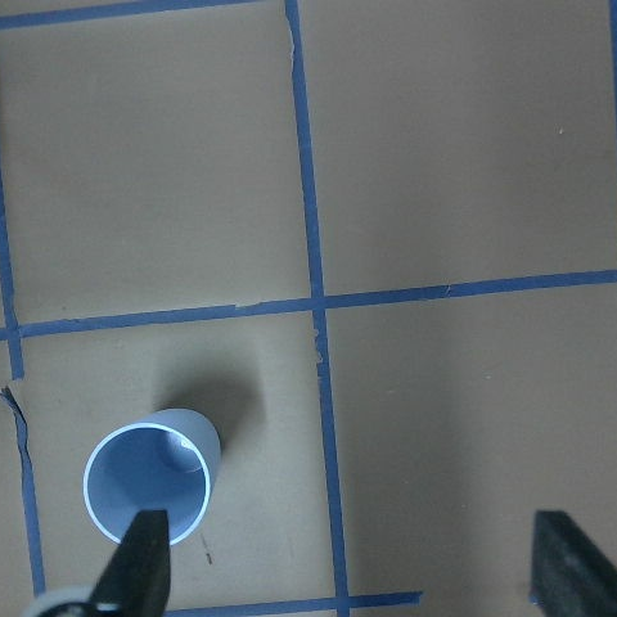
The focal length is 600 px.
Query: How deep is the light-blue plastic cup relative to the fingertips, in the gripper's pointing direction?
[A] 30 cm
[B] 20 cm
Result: A
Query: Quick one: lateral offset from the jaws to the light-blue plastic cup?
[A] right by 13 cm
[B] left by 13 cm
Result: B
